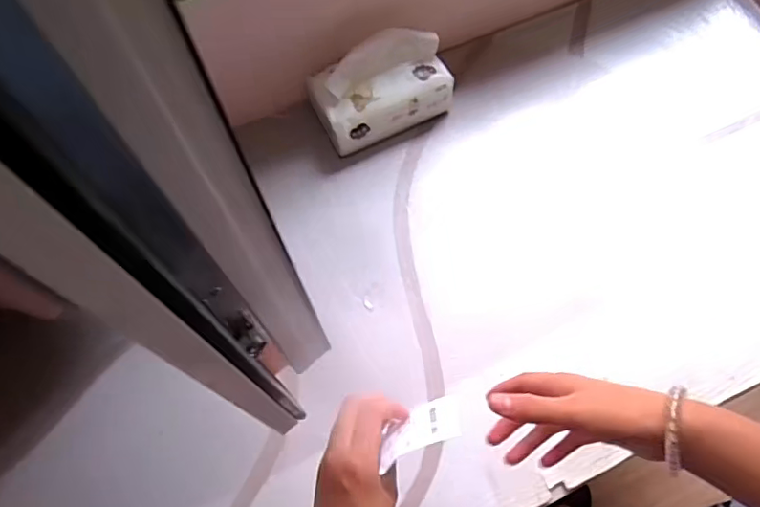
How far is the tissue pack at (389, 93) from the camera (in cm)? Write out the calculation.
Edge pixels: (317, 114), (441, 60)
Actual size: about 16.1 cm
Size in pixels = sqrt((441 - 317)^2 + (114 - 60)^2) = 135 px
Focal length: about 550 px
Depth = focal length * actual size / size in pixels = 550 * 16.1 / 135 = 65.6 cm
